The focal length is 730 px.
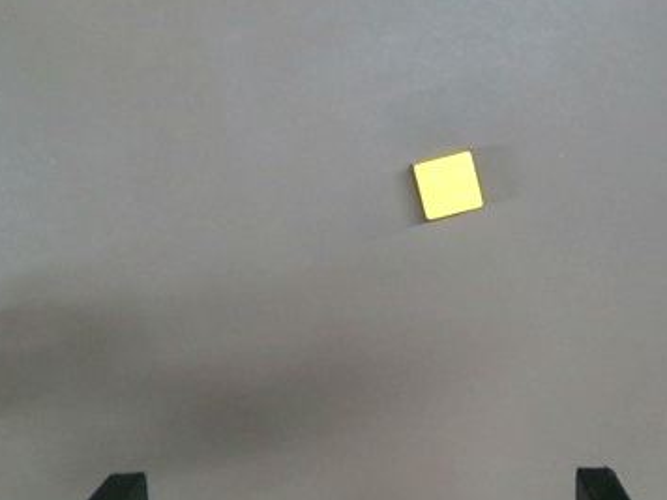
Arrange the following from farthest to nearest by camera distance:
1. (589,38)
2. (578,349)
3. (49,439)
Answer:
(49,439) > (578,349) > (589,38)

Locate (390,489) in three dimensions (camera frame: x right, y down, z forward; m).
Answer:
(0.057, 0.233, 0.713)

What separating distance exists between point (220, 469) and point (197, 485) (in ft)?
0.09

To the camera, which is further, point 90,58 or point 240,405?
point 240,405

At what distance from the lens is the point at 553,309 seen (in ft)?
2.20

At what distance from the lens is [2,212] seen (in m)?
0.69

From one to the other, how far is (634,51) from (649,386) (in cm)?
31.8

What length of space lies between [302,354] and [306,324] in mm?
29

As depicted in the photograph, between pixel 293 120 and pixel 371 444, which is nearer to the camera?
pixel 293 120

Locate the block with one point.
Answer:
(448,182)

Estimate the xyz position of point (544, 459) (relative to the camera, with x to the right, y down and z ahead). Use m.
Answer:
(0.205, 0.205, 0.696)

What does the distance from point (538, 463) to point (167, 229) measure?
41.8 centimetres

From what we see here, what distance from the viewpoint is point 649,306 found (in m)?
0.66

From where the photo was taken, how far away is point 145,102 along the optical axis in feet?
2.18

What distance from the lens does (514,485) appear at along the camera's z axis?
703 mm

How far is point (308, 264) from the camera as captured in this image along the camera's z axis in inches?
26.77

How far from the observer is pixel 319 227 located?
67.3cm

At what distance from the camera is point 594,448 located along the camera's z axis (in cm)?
69.0
